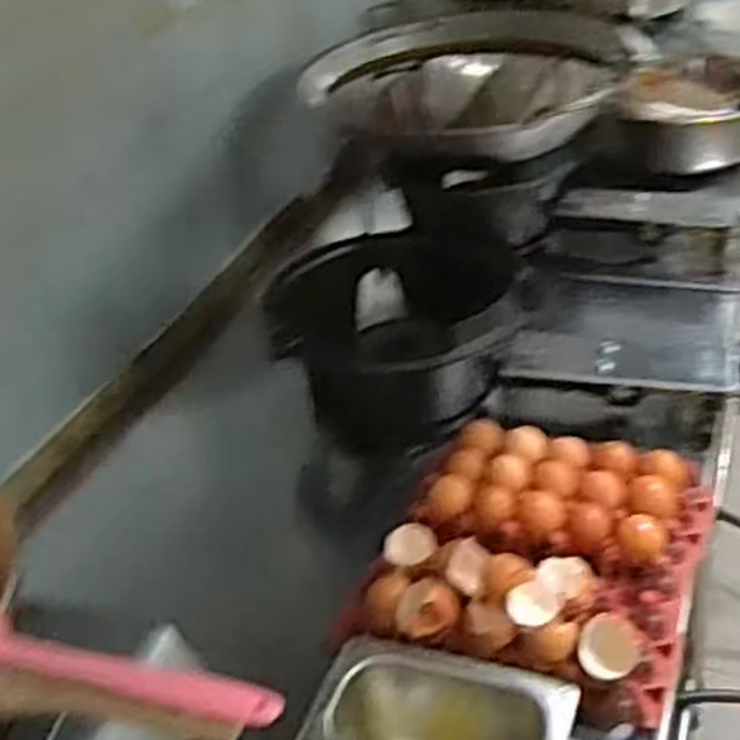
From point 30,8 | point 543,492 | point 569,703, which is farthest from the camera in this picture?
point 30,8

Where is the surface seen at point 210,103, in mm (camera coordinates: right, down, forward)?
(-218, -365, 1351)

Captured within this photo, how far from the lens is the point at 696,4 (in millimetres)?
2452

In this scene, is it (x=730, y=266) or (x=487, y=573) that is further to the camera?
(x=730, y=266)

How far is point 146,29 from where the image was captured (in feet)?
4.034

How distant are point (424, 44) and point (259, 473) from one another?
0.661m

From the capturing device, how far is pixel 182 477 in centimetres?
126.7

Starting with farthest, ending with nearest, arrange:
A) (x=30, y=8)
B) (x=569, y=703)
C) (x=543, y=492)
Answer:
(x=30, y=8) > (x=543, y=492) > (x=569, y=703)

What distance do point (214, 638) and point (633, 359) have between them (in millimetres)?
611

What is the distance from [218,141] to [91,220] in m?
0.258

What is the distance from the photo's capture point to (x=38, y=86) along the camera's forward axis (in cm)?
110.7

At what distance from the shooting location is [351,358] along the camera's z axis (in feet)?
3.847

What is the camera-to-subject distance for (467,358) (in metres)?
1.090

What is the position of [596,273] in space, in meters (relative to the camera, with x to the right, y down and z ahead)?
(0.328, -0.139, 1.426)

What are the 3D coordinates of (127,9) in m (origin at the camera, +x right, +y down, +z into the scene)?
(-0.295, -0.438, 1.197)

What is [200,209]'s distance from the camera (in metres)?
1.362

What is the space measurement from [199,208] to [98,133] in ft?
0.666

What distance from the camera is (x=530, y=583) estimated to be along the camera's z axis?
0.811m

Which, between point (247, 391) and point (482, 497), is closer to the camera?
point (482, 497)

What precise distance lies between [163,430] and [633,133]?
2.908 ft

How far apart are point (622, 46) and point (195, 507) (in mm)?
811

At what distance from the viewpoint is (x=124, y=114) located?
1220mm
